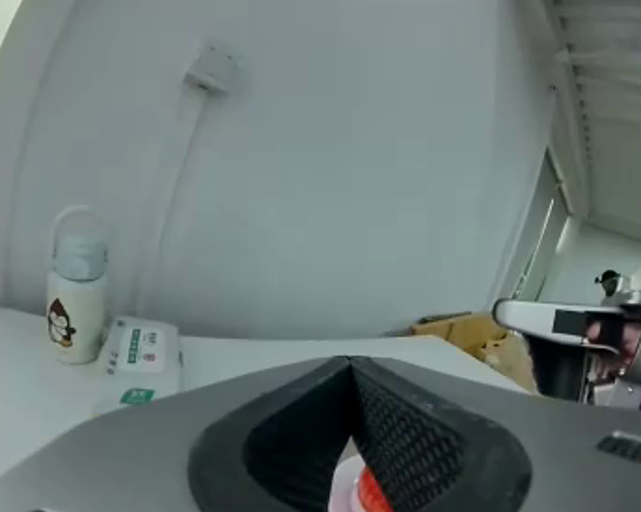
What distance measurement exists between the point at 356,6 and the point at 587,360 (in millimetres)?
797

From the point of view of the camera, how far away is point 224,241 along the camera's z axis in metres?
0.590

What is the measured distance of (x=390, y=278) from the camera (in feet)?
3.177

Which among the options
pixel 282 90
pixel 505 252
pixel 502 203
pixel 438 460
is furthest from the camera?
pixel 505 252

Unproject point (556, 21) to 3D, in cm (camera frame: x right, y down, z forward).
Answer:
(129.7, -128.1, 93.5)

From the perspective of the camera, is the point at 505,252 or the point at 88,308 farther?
the point at 505,252

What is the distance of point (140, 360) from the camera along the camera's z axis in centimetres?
33.6

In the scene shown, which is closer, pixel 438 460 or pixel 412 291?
pixel 438 460

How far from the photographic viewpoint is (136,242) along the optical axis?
0.491 meters

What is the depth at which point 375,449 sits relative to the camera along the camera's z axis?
0.094m

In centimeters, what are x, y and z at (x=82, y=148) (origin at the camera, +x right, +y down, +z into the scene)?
(-40.5, -17.2, 38.0)

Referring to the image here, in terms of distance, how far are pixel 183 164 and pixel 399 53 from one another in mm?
638

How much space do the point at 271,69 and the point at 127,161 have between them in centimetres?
33.0

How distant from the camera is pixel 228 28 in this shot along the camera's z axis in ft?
1.392

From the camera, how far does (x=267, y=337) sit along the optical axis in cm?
74.8

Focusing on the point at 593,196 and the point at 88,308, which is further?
the point at 593,196

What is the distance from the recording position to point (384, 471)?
90 mm

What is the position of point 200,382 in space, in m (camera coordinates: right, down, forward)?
(-0.187, 0.199, 0.411)

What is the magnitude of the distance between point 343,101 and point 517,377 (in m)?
1.776

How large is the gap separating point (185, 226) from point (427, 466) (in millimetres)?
565

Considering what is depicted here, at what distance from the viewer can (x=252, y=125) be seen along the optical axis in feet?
1.739

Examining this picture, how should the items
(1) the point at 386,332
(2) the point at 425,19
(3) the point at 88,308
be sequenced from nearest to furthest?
(3) the point at 88,308, (2) the point at 425,19, (1) the point at 386,332

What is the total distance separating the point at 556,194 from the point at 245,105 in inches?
148.62
